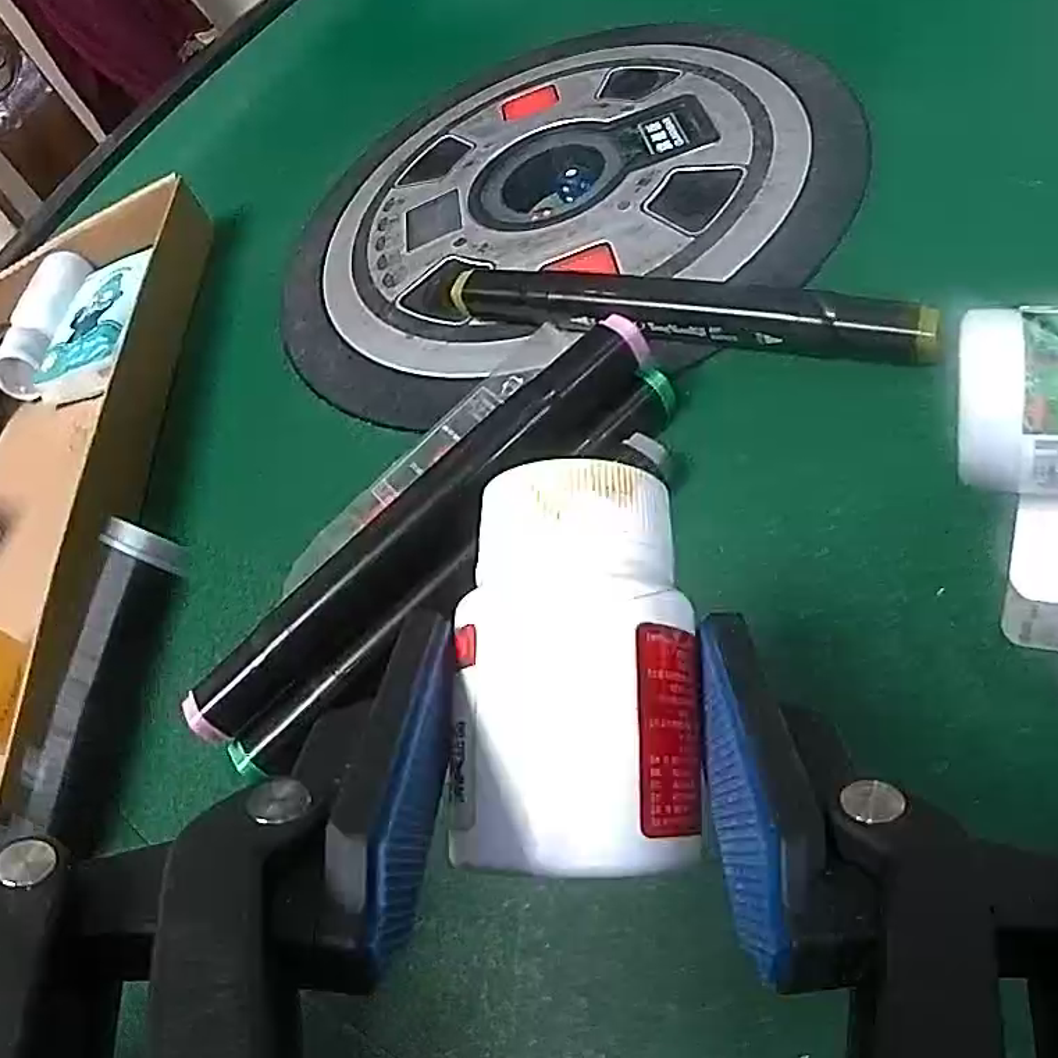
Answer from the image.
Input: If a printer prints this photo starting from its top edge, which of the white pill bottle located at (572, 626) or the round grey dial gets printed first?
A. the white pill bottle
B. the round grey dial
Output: B.
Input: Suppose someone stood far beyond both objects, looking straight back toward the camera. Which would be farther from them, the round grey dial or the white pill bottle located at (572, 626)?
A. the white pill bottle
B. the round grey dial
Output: A.
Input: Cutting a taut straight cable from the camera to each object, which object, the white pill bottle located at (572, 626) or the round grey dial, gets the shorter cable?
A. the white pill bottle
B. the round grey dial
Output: A.
